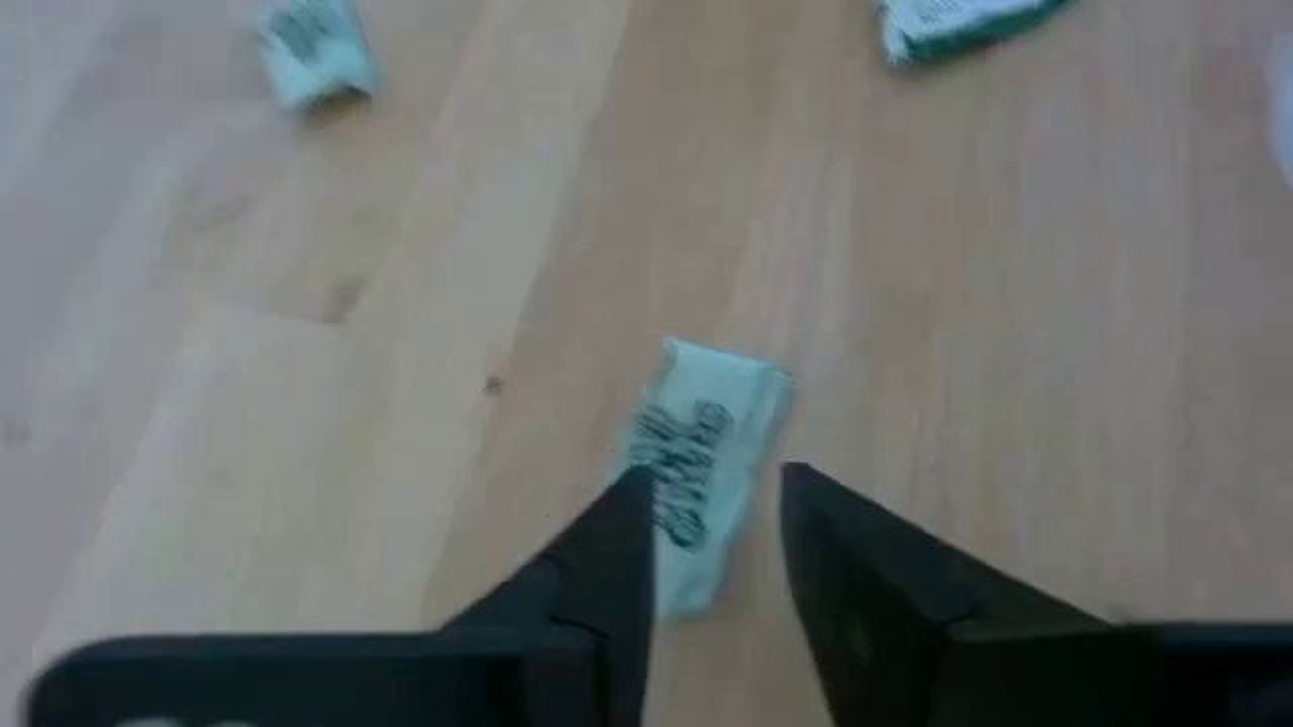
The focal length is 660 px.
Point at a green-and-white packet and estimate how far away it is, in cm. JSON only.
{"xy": [698, 431], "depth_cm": 14.2}
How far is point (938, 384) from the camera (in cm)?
13.9
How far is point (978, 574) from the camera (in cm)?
6.7
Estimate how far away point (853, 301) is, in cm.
14.8
